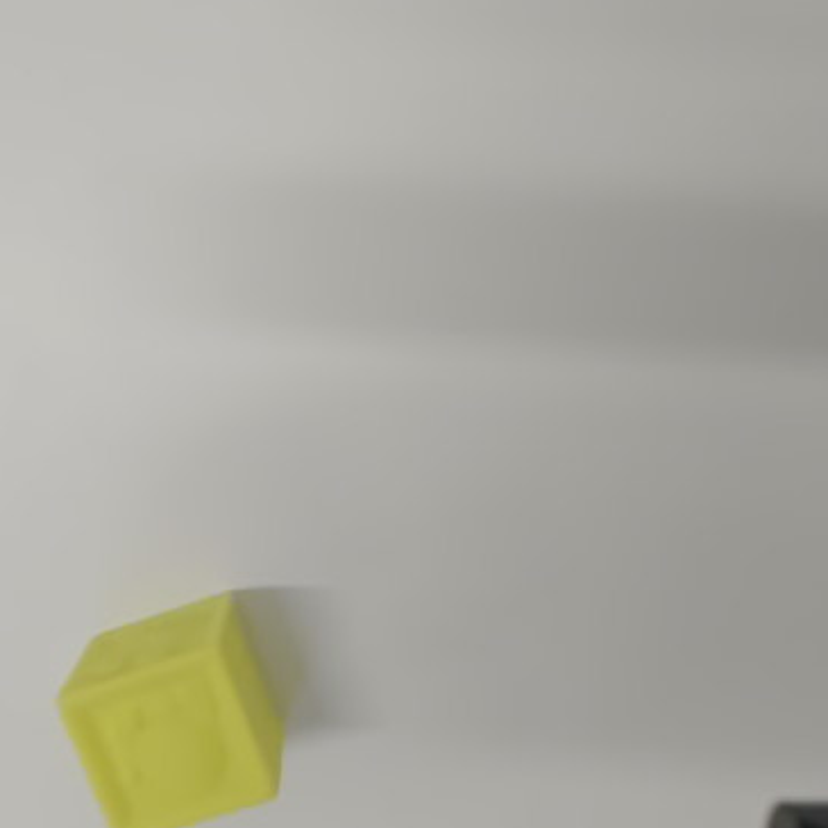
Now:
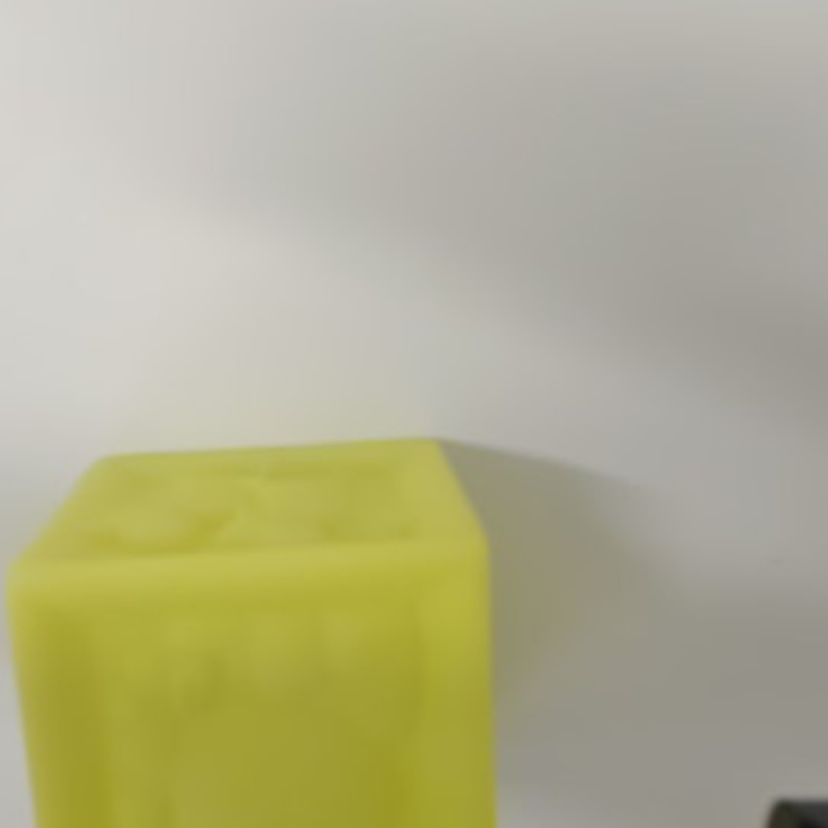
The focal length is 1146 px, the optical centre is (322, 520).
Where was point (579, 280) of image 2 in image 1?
[267, 512]
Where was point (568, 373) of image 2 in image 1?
[276, 549]
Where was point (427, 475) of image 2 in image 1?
[217, 614]
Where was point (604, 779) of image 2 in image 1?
[356, 718]
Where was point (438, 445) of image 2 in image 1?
[231, 594]
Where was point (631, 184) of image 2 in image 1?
[274, 469]
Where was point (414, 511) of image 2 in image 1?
[203, 635]
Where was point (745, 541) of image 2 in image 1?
[377, 598]
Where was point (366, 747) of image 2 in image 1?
[203, 729]
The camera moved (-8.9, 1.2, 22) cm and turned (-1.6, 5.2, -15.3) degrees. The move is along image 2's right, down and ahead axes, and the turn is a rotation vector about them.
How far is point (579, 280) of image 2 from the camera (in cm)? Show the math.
Match in image 1: (267, 512)
Lens distortion: small
Corrected for the turn = (267, 512) rotated by (1.6, -5.2, 15.3) degrees = (172, 452)
Disparity in x = 172 - 579 = -407 px
Pixels from centre = 172 - 322 = -150 px
Depth = (focal length * move right - pixels from centre * move ahead) / disparity = (1146 * (-8.9) - (-150) * 22) / (-407) = (-10199.4 - (-3300)) / (-407) = -6899.4 / (-407) = 17.0 cm
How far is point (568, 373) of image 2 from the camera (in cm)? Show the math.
Match in image 1: (276, 549)
Lens distortion: small
Corrected for the turn = (276, 549) rotated by (1.6, -5.2, 15.3) degrees = (171, 490)
Disparity in x = 171 - 568 = -397 px
Pixels from centre = 171 - 322 = -151 px
Depth = (focal length * move right - pixels from centre * move ahead) / disparity = (1146 * (-8.9) - (-151) * 22) / (-397) = (-10199.4 - (-3322)) / (-397) = -6877.4 / (-397) = 17.3 cm
